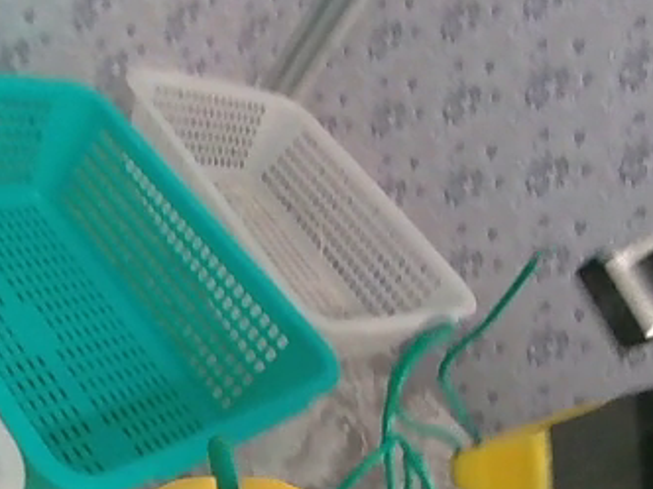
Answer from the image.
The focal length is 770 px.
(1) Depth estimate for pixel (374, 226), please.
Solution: Maybe 84.0 cm.
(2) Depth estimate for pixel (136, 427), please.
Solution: Maybe 53.9 cm.
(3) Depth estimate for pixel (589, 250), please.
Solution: Maybe 78.5 cm.
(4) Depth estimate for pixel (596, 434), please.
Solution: Maybe 29.3 cm.
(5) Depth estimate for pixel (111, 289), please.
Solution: Maybe 63.2 cm.
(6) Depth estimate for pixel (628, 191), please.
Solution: Maybe 76.1 cm.
